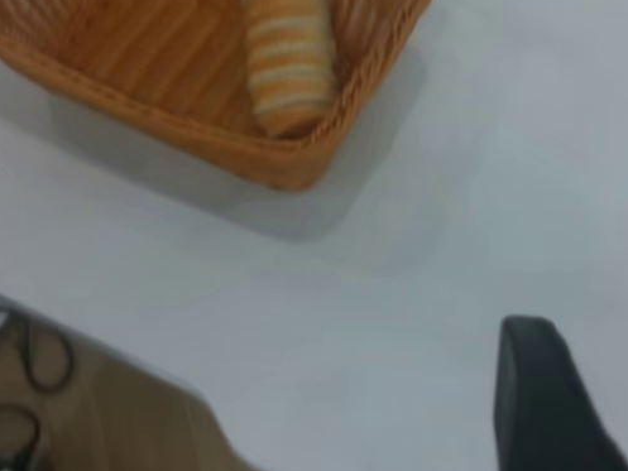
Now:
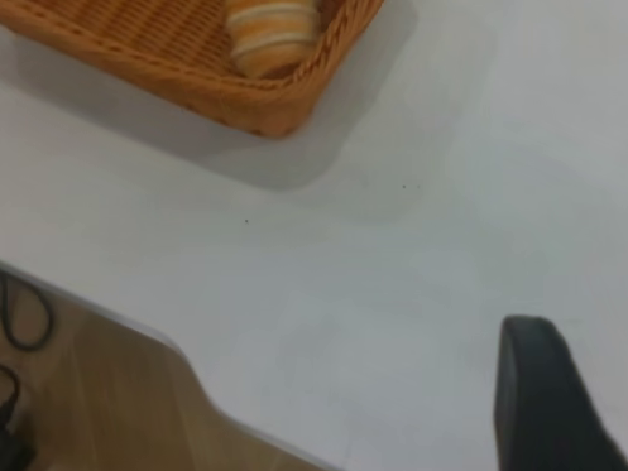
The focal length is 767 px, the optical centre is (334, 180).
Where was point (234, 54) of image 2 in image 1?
[255, 113]
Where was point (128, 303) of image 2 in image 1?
[153, 351]
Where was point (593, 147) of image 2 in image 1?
[599, 199]
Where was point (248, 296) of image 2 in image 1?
[267, 344]
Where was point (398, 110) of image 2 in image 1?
[411, 164]
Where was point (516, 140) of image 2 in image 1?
[524, 193]
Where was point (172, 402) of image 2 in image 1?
[189, 444]
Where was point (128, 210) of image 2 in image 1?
[153, 260]
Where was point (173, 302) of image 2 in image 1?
[196, 350]
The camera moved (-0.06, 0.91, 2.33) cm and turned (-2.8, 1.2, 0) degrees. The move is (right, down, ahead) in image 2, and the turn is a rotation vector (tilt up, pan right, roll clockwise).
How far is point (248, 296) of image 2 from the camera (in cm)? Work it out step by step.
Match in image 1: (267, 344)
Lens distortion: small
Without the rotation = (267, 344) rotated by (2.8, -1.2, 0) degrees = (251, 305)
Shift in y = 305 - 296 = 9 px, too small to triangulate
Depth ≈ 44.8 cm
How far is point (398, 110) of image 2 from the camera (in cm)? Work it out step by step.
Match in image 1: (411, 164)
Lens distortion: small
Without the rotation = (411, 164) rotated by (2.8, -1.2, 0) degrees = (395, 126)
Shift in y = 126 - 110 = 16 px
Pixels from centre = 126 - 180 = -54 px
Depth = (focal length * move down - pixels from centre * move ahead) / shift = (767 * 0.91 - (-54) * 2.33) / 16 = (697.97 - (-125.82)) / 16 = 823.79 / 16 = 51.5 cm
